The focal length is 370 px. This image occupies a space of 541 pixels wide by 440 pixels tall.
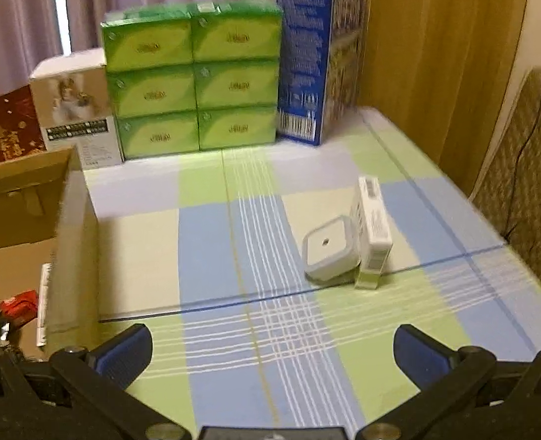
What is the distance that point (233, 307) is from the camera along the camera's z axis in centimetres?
38.1

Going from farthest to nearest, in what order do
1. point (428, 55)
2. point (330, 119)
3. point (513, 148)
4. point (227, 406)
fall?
point (513, 148) > point (428, 55) > point (330, 119) > point (227, 406)

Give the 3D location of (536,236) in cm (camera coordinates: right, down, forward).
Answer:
(68.6, 3.4, 77.1)

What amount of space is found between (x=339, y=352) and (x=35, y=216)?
1.338 ft

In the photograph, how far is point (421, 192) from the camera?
21.71 inches

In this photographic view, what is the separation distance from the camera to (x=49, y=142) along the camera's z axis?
529 millimetres

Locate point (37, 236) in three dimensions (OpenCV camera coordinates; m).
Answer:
(-0.320, 0.019, 0.434)

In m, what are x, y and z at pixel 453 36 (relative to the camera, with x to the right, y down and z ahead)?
(0.435, -0.447, 0.730)

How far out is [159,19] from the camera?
17.85 inches

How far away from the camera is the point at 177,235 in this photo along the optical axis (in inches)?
18.28

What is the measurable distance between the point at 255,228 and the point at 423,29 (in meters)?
0.618

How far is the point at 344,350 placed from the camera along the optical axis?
34.3cm

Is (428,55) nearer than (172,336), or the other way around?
(172,336)

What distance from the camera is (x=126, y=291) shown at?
1.279 ft

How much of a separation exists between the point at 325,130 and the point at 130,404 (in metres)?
0.636

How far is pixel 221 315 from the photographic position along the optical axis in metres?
0.373

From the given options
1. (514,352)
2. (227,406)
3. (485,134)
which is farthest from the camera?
(485,134)

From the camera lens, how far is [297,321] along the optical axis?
1.213ft

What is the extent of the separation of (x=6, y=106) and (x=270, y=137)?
458 millimetres

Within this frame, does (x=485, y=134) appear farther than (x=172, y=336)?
Yes

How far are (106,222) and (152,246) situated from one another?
3.63 inches

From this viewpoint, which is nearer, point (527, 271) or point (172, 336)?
point (172, 336)

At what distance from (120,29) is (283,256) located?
0.392 metres
